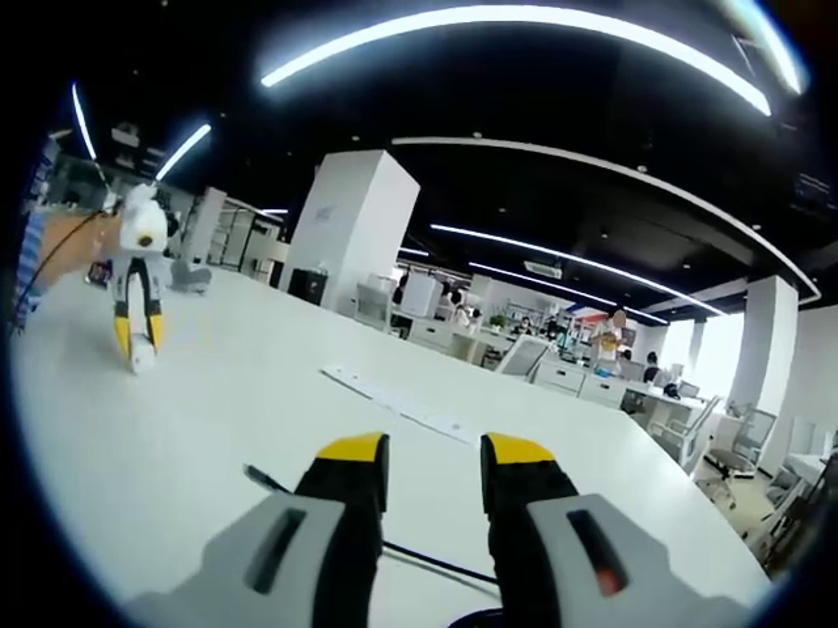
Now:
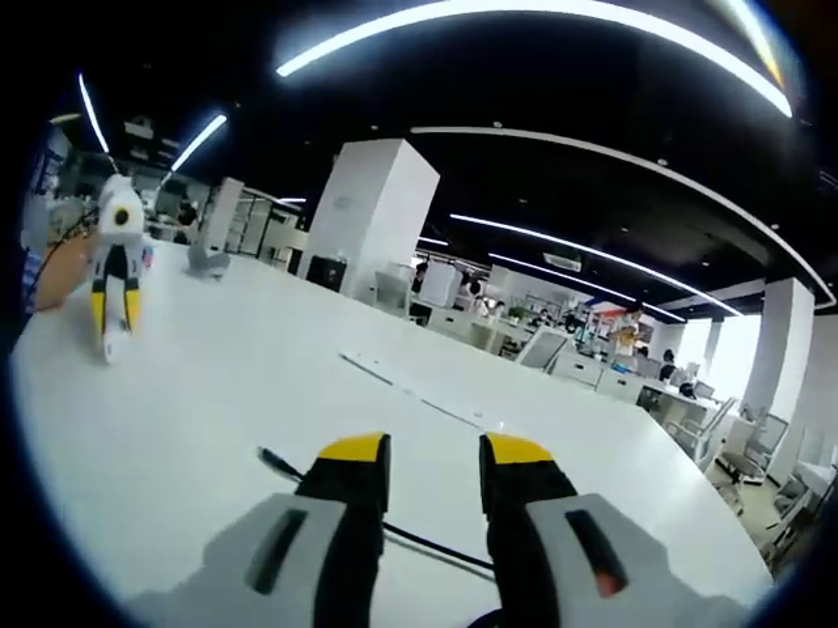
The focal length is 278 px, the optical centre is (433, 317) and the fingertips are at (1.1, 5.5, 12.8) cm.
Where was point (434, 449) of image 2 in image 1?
[414, 462]
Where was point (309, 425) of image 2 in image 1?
[291, 441]
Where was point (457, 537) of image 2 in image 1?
[443, 547]
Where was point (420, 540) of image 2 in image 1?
[407, 552]
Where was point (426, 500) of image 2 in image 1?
[411, 512]
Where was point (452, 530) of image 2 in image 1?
[439, 541]
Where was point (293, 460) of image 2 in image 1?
[278, 476]
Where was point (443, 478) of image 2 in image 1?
[424, 490]
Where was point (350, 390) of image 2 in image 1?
[331, 406]
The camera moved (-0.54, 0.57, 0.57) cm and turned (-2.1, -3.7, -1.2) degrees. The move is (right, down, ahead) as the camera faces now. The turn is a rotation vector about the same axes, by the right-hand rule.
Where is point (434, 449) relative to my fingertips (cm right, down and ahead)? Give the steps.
Match in image 1: (414, 462)
Lens distortion: small
Without the rotation = (414, 462) rotated by (2.1, 3.7, 1.2) degrees = (429, 449)
Parallax in x = 429 - 434 = -5 px, too small to triangulate
Estimated depth ≈ 27.6 cm
Right of the camera ≈ 0.1 cm
Down from the camera ≈ 14.3 cm
Offset = (right, down, depth) - fingertips = (0.1, 14.3, 27.6) - (1.1, 5.5, 12.8) = (-1.0, 8.8, 14.8) cm
If I closed now, would that point be between the fingertips? no
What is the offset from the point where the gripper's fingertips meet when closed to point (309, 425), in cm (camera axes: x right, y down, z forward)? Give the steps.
Match in image 1: (291, 441)
Lens distortion: too large to triangulate
Estimated depth ≈ 24.1 cm
Right of the camera ≈ -12.3 cm
Down from the camera ≈ 10.8 cm
Offset = (right, down, depth) - fingertips = (-12.3, 10.8, 24.1) - (1.1, 5.5, 12.8) = (-13.4, 5.3, 11.3) cm
If I closed now, would that point be between the fingertips? no
